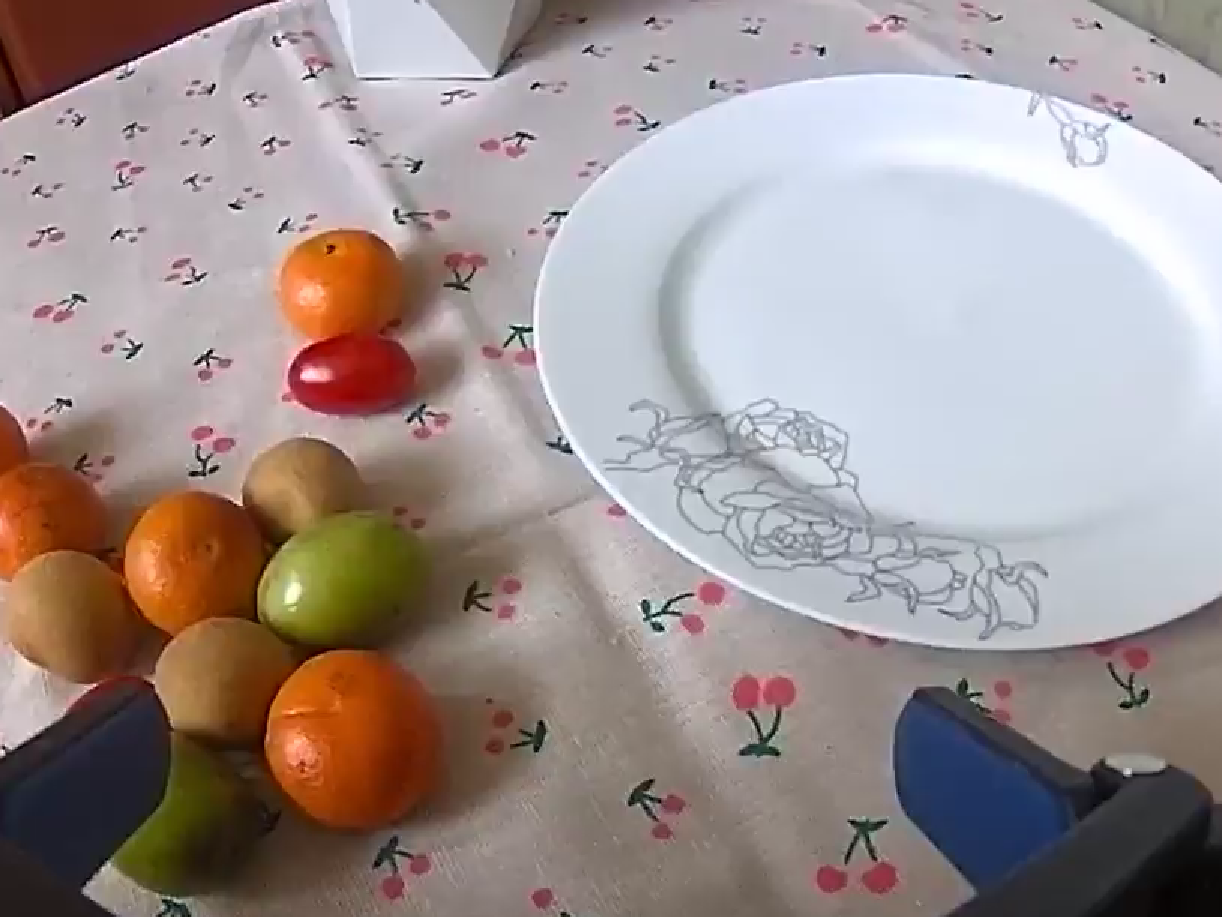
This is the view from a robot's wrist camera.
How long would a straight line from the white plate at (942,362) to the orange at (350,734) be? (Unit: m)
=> About 0.165 m.
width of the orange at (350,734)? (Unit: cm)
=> About 3.2 cm.
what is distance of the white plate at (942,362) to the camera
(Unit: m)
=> About 0.260 m.
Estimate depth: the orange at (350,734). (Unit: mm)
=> About 189 mm.
